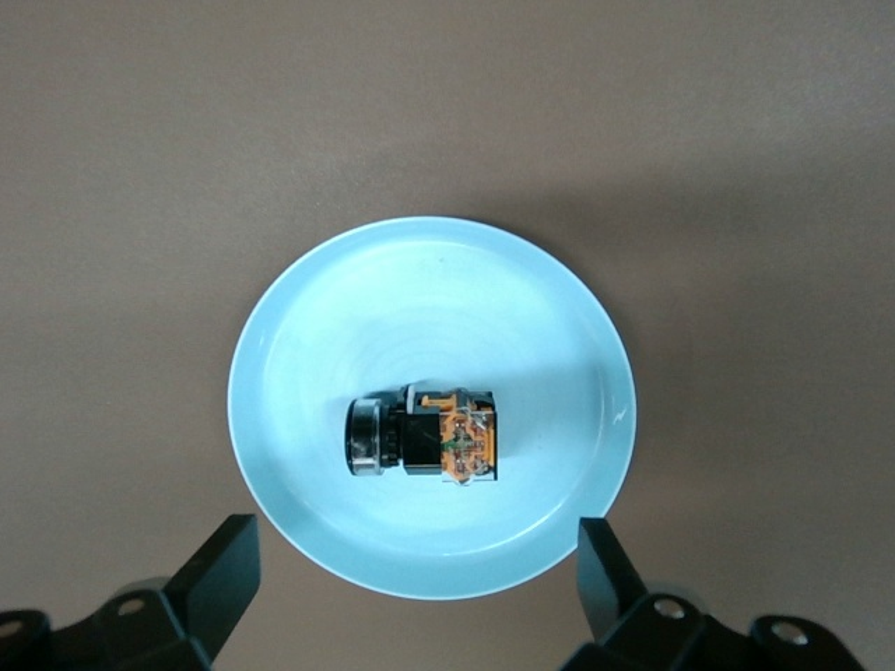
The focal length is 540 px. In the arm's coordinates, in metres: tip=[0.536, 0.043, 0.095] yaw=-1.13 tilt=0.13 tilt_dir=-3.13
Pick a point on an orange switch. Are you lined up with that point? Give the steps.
Orange switch: pixel (427, 436)
Spot straight below the gripper: (437, 451)
Gap right in the image: about -0.004 m
Gap up in the image: about 0.006 m
Image right, in the arm's axes = (cos(yaw), sin(yaw)) = (cos(-1.13), sin(-1.13)) = (0.427, -0.904)
Image up, in the arm's axes = (-sin(yaw), cos(yaw)) = (0.904, 0.427)
Move = gap right * image right + gap up * image up = -0.004 * (0.427, -0.904) + 0.006 * (0.904, 0.427) = (0.004, 0.006) m
Target = tip + move = (0.536, 0.043) + (0.004, 0.006) = (0.540, 0.049) m
Distance to move = sqrt(0.004^2 + 0.006^2) = 0.007 m
Lined up (within 0.02 m)? 0.007 < 0.02, so yes
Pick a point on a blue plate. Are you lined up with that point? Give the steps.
Blue plate: pixel (294, 336)
Spot straight below the gripper: (437, 451)
Gap right in the image: about -0.069 m
Gap up in the image: about 0.046 m
Image right, in the arm's axes = (cos(yaw), sin(yaw)) = (cos(-1.13), sin(-1.13)) = (0.427, -0.904)
Image up, in the arm's axes = (-sin(yaw), cos(yaw)) = (0.904, 0.427)
Move = gap right * image right + gap up * image up = -0.069 * (0.427, -0.904) + 0.046 * (0.904, 0.427) = (0.012, 0.082) m
Target = tip + move = (0.536, 0.043) + (0.012, 0.082) = (0.548, 0.125) m
Distance to move = sqrt(0.012^2 + 0.082^2) = 0.083 m
Lined up (within 0.02 m)? 0.083 >= 0.02, so no
